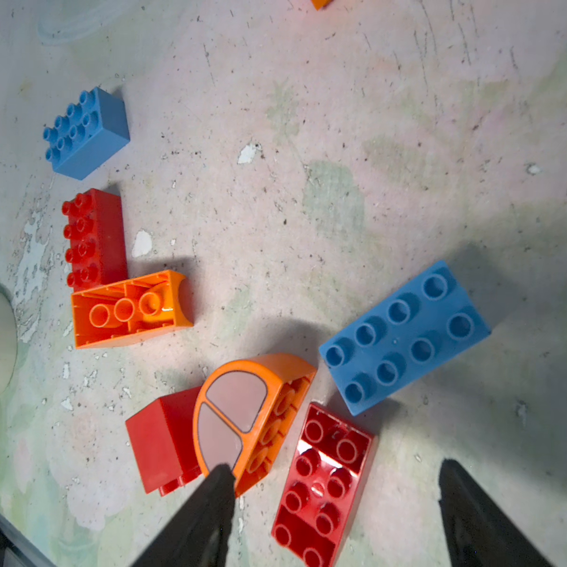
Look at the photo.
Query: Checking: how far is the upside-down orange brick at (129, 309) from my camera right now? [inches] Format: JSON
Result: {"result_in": 7.7}
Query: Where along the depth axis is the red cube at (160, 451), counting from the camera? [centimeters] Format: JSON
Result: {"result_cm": 16.6}
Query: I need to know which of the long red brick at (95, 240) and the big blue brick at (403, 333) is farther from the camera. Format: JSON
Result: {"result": "long red brick"}
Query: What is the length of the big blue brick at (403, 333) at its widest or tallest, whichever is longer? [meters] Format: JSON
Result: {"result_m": 0.063}
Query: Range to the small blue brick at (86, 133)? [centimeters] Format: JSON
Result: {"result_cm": 22.5}
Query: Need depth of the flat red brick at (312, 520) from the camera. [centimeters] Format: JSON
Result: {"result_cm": 14.2}
